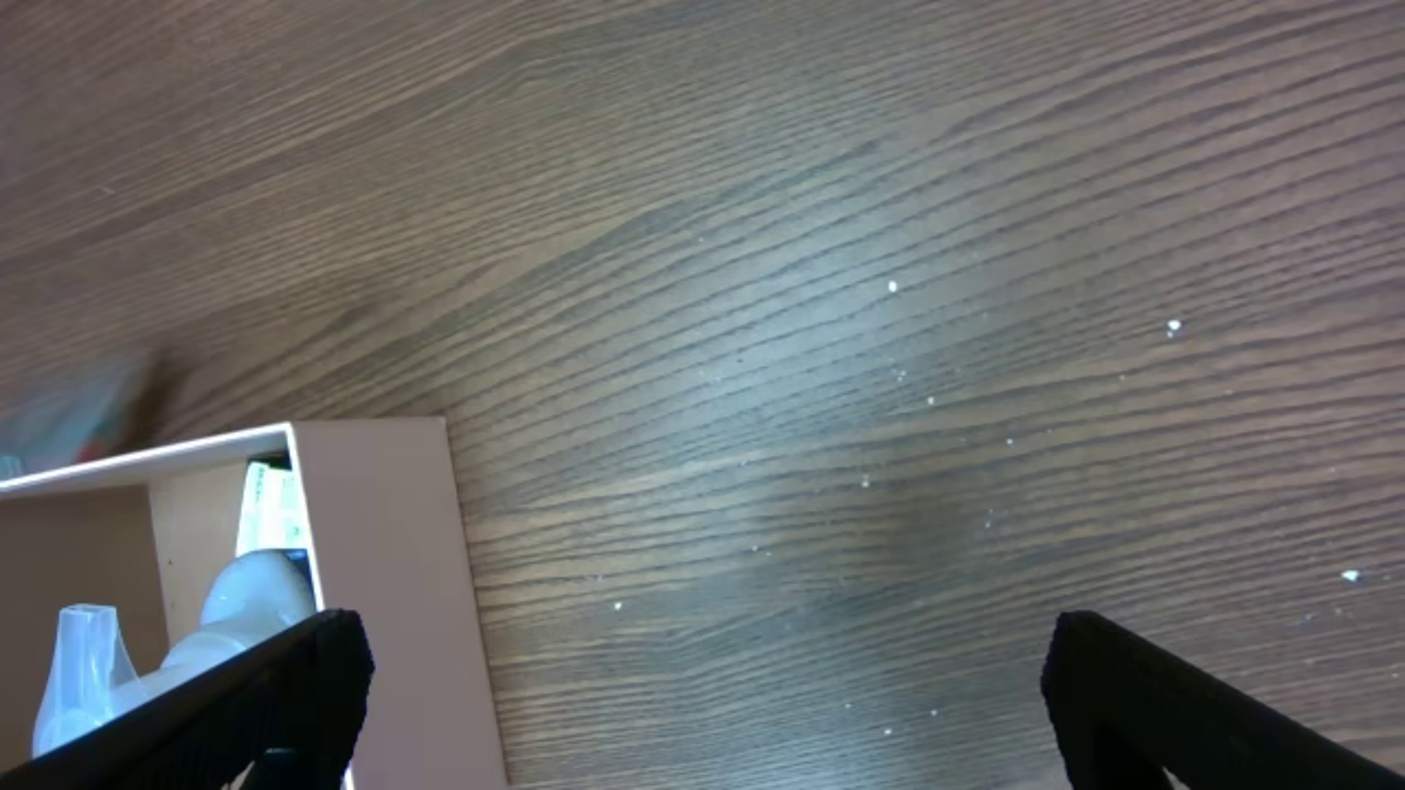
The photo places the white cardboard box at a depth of 38.0 cm.
